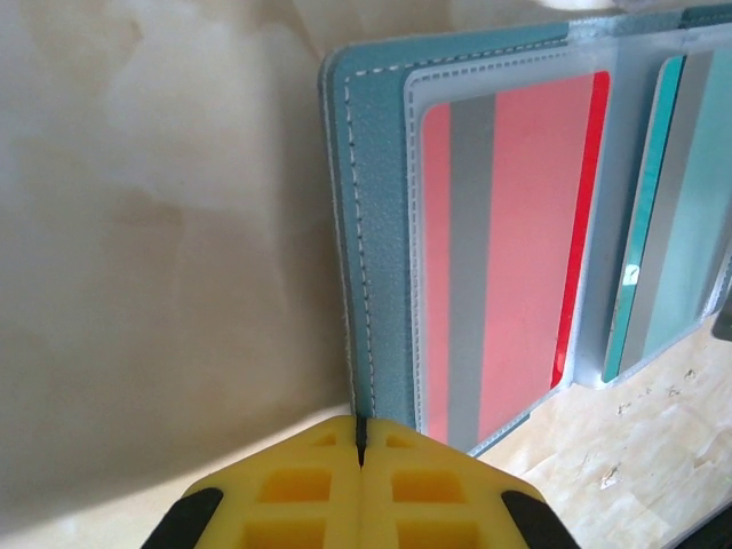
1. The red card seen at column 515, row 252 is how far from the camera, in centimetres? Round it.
10
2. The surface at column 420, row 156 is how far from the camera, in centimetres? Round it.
7
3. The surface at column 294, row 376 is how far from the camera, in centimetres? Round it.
10
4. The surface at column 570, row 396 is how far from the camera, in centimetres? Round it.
15
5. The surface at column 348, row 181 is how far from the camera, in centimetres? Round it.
7
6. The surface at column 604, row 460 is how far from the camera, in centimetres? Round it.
19
